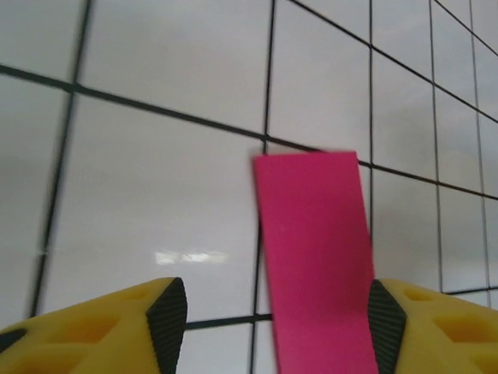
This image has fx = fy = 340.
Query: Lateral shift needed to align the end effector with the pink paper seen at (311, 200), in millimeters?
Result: Right 22 mm
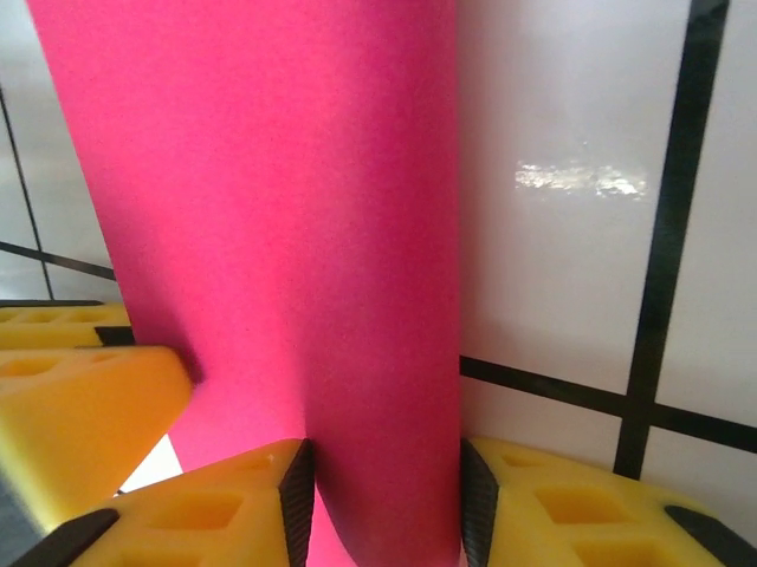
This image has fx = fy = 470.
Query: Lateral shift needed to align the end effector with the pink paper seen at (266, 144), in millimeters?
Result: Left 19 mm
